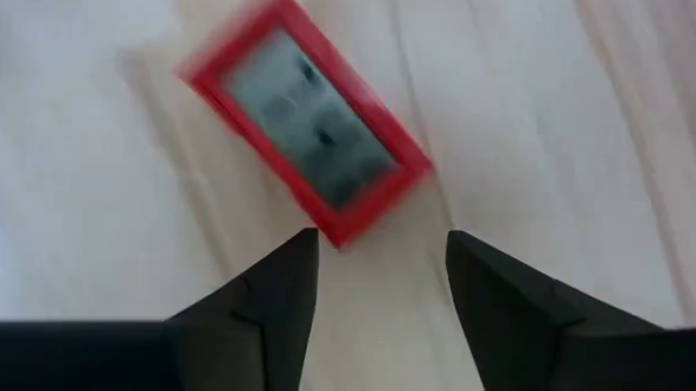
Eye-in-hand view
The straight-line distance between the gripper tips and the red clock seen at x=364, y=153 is 3 centimeters.
